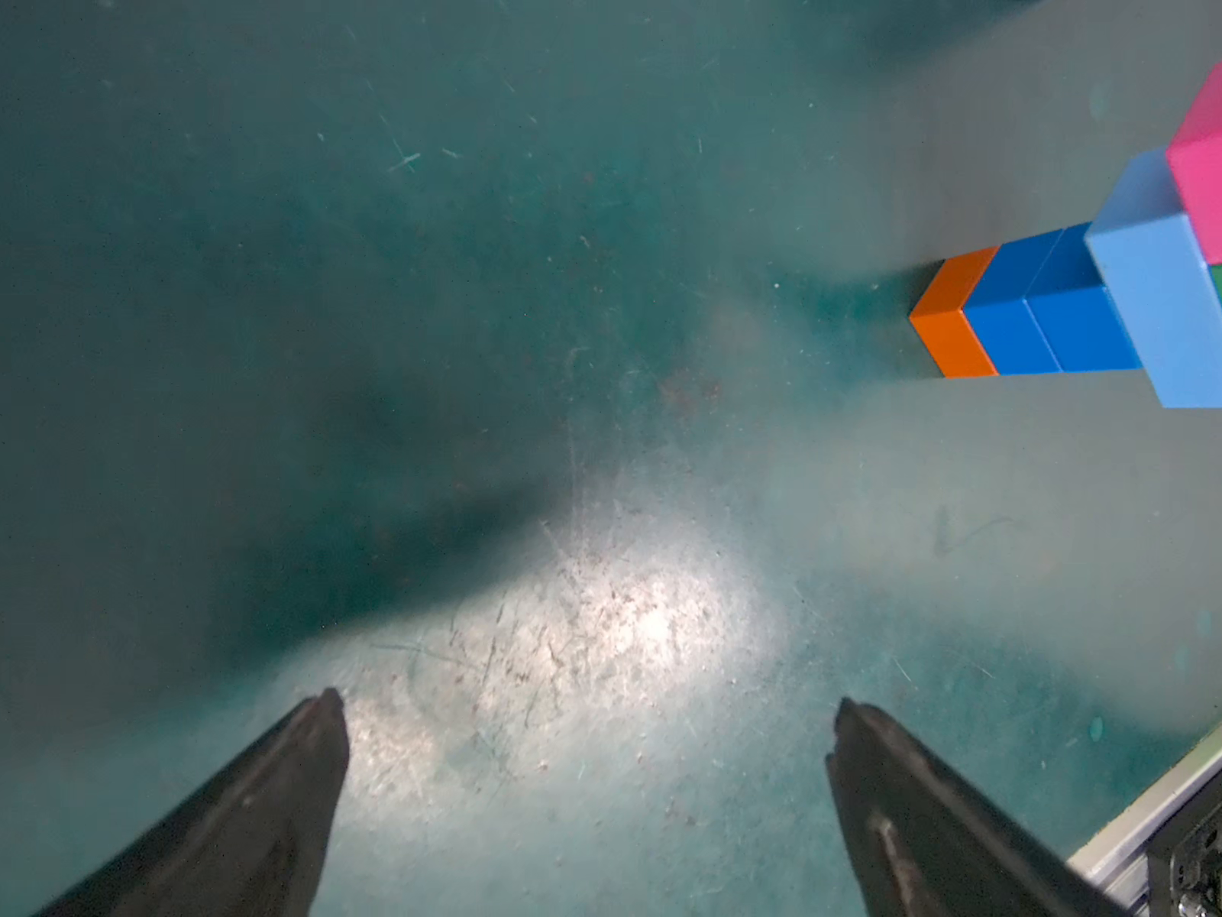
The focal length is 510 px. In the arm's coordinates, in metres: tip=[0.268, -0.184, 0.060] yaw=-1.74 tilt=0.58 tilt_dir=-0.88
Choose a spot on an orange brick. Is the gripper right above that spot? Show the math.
Orange brick: pixel (942, 322)
Spot straight below the gripper: (522, 637)
Offset right in the image: about 0.149 m
Offset up in the image: about 0.086 m
Image right, in the arm's axes = (cos(yaw), sin(yaw)) = (cos(-1.74), sin(-1.74)) = (-0.168, -0.986)
Image up, in the arm's axes = (-sin(yaw), cos(yaw)) = (0.986, -0.168)
Move = offset right * image right + offset up * image up = 0.149 * (-0.168, -0.986) + 0.086 * (0.986, -0.168) = (0.060, -0.161) m
New position = tip + move = (0.268, -0.184) + (0.060, -0.161) = (0.328, -0.345) m
Distance to move = sqrt(0.060^2 + (-0.161)^2) = 0.172 m
Lined up (within 0.02 m)? 0.172 >= 0.02, so no
